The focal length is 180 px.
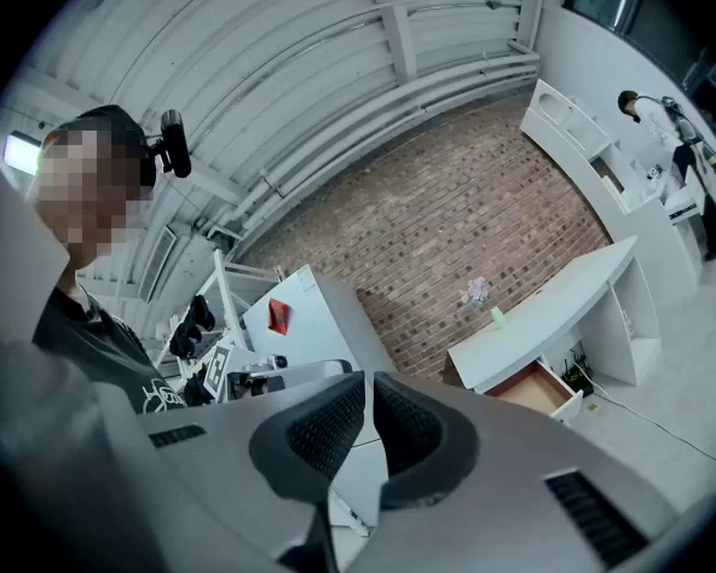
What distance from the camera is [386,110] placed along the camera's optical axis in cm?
125.2

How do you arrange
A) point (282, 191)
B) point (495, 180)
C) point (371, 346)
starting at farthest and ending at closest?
point (282, 191) → point (495, 180) → point (371, 346)

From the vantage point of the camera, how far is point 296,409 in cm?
6.6

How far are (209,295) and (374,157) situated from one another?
1.88m

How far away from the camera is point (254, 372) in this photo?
185 mm

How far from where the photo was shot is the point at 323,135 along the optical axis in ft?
4.00

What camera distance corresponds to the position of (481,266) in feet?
3.84

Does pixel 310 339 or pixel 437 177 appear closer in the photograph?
pixel 310 339

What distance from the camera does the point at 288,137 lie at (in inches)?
56.16

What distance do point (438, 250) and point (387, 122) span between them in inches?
52.61

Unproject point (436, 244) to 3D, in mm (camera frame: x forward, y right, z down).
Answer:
(1298, 596, -318)

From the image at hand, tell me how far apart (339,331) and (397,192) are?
1269 mm

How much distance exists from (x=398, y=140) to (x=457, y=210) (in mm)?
977

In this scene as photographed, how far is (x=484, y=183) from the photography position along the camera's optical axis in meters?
1.20

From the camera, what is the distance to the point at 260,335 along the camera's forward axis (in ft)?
3.09

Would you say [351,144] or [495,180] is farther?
[351,144]

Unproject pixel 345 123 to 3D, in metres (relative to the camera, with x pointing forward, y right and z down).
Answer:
(1.185, -0.119, -1.339)

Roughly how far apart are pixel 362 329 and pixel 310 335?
0.35 m

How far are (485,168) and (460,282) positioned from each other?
106.1 centimetres

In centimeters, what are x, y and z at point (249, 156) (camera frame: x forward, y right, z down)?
(140.8, -108.4, -126.6)

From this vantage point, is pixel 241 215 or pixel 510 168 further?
pixel 241 215

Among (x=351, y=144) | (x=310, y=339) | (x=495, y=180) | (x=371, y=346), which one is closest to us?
(x=310, y=339)

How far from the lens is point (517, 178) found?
3.602 ft
